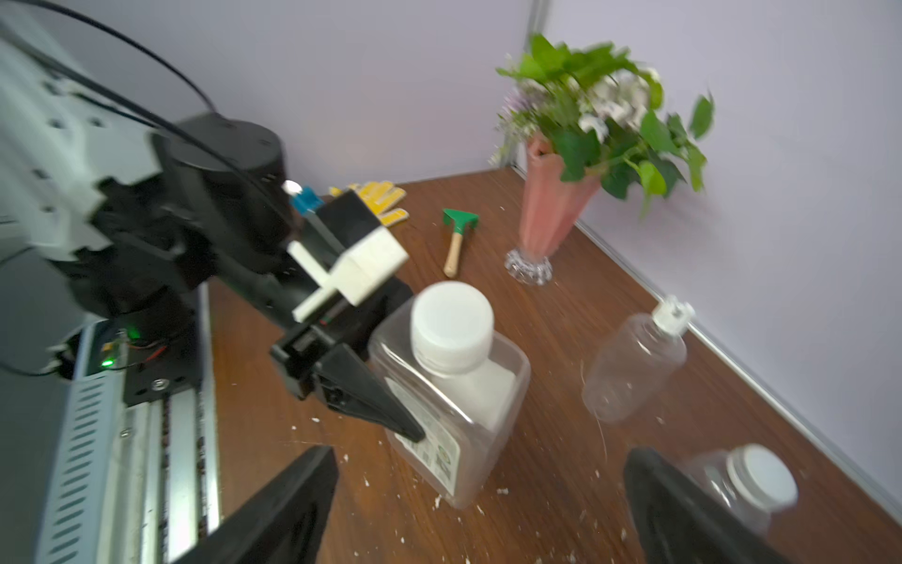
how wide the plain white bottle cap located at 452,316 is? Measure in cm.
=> About 3.7 cm.
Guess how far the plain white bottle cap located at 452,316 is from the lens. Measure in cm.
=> About 14.3 cm.
